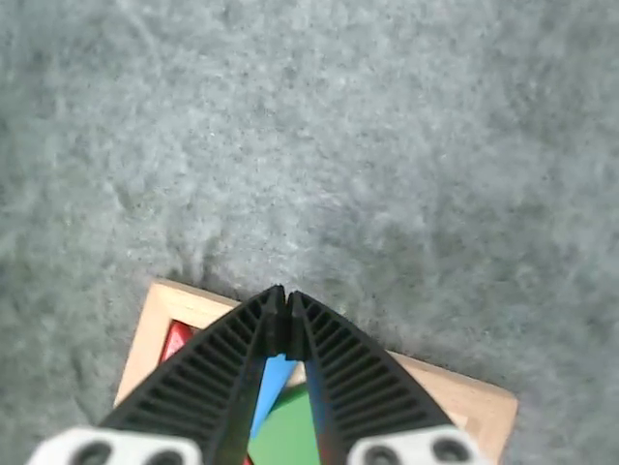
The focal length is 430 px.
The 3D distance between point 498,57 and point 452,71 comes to 1.5 centimetres.
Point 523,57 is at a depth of 13.9 centimetres.
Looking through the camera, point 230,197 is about 14.5 centimetres away.
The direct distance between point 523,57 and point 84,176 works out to 14.8 centimetres.
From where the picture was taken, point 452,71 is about 14.0 centimetres away.
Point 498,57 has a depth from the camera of 14.0 centimetres.
